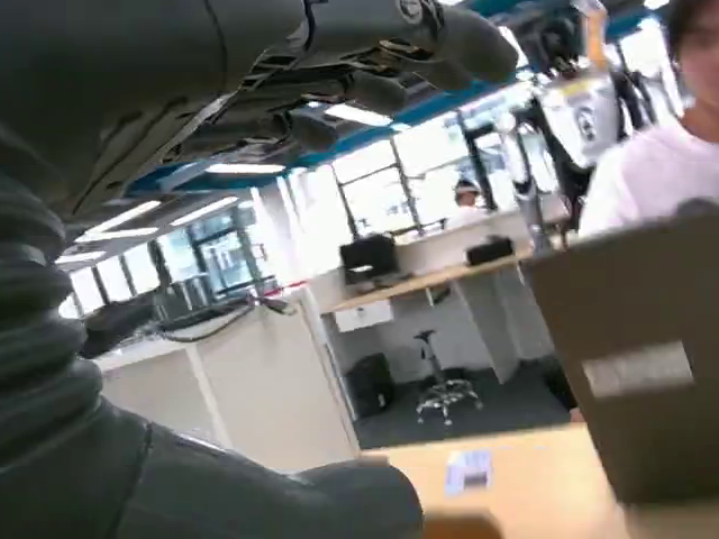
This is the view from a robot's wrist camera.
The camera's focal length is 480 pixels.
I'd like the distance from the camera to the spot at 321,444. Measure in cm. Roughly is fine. Estimated at 61 centimeters.
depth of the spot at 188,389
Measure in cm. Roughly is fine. It's about 50 centimeters away.
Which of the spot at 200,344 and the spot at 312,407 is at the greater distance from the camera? I'd go with the spot at 312,407.
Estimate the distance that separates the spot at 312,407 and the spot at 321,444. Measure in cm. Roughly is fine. The distance is about 5 centimeters.
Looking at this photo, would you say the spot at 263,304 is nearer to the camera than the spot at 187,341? No
